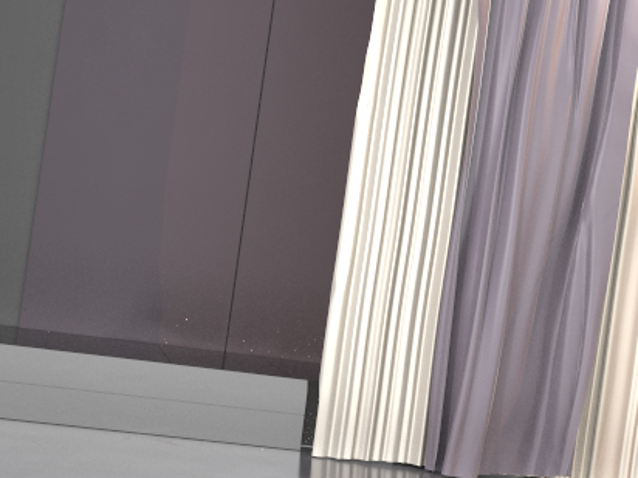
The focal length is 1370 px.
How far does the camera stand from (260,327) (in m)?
6.79

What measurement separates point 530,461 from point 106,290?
2.22 metres

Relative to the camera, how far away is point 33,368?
561 cm

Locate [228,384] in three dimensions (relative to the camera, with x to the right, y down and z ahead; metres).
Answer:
(-0.38, 0.61, 5.75)

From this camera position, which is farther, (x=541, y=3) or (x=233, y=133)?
(x=233, y=133)

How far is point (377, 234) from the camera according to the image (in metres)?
5.70

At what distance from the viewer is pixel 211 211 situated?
265 inches

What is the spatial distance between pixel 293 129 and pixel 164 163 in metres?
0.66

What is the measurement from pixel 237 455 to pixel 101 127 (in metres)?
1.99

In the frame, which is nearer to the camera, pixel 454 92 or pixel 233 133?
pixel 454 92

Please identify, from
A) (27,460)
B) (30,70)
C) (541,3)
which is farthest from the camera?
(30,70)

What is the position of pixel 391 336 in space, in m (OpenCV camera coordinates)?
(0.30, 0.41, 5.72)

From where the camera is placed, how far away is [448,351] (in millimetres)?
5573

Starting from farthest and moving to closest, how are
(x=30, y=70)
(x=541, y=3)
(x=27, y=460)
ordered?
(x=30, y=70), (x=541, y=3), (x=27, y=460)

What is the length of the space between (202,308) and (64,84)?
1269mm

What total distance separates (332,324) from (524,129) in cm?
113

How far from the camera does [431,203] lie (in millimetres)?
5752

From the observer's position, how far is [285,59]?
268 inches

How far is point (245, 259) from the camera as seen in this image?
22.2ft

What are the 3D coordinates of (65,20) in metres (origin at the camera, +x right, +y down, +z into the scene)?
(-1.21, -1.05, 6.61)

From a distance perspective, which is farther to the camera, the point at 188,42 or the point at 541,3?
the point at 188,42

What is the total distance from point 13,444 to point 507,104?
237 cm

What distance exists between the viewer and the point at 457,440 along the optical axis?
556 centimetres
